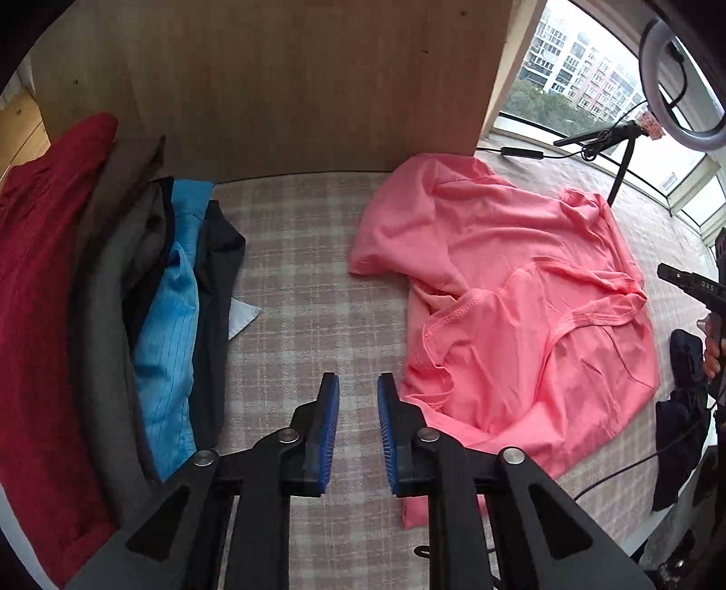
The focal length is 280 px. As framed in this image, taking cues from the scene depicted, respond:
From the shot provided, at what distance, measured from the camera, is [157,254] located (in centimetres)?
15.3

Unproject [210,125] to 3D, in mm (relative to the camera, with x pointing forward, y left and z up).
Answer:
(212, 152, 186)

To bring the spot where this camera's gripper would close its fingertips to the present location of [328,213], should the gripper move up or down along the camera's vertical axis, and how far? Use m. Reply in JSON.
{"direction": "up", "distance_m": 0.121}

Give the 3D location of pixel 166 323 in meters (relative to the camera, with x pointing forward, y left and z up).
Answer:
(0.154, 0.128, -0.011)

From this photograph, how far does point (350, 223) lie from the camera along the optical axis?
24.6 cm

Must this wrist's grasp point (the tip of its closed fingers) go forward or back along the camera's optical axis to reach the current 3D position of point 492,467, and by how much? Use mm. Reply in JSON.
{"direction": "back", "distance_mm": 66}

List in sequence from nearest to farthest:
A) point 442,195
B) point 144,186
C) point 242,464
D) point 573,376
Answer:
point 242,464 < point 144,186 < point 573,376 < point 442,195

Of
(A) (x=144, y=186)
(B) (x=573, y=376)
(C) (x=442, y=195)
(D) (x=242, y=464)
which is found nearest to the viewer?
(D) (x=242, y=464)

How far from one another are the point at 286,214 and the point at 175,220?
10.4 centimetres

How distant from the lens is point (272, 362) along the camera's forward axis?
0.20 metres

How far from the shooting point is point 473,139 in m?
0.26

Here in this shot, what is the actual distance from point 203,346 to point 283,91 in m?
0.24

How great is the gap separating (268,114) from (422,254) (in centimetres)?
20.4

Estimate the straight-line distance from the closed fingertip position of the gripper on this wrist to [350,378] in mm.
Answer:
71

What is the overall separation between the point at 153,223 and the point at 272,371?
13.9cm

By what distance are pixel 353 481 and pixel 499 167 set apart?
361 mm

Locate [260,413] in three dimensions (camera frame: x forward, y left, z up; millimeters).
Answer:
(183, 71, -77)

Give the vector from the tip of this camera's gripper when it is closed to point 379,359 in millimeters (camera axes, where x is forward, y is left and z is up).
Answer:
(74, -15, -4)

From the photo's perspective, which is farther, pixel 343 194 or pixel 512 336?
pixel 343 194

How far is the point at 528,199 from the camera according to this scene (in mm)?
240

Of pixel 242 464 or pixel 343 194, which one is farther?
pixel 343 194

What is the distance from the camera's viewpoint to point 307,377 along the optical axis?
0.642 feet

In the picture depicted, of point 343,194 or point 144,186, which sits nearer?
point 144,186

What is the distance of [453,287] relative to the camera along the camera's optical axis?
20.4 cm

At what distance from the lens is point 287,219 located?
0.24 meters

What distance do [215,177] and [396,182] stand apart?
0.20 metres

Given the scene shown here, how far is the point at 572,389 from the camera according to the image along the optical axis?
0.541 ft
